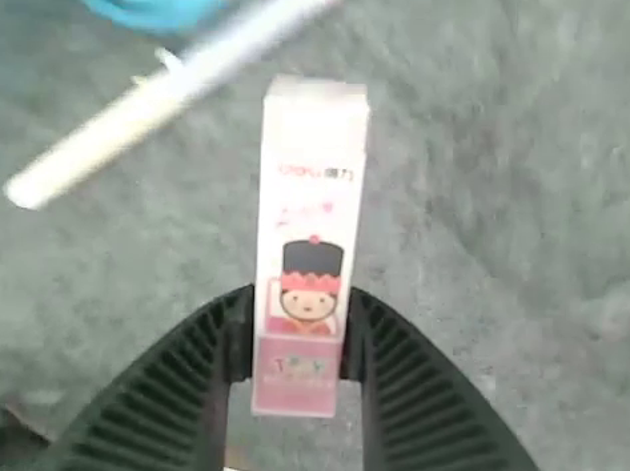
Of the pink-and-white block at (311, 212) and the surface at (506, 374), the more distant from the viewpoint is the surface at (506, 374).
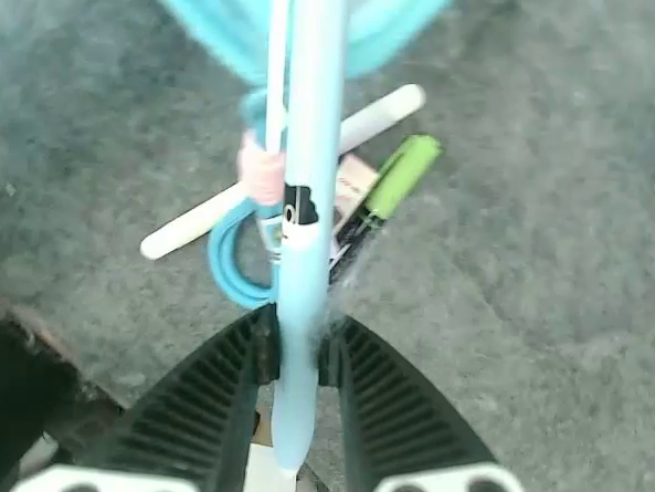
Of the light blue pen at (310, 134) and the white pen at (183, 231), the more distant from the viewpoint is the white pen.
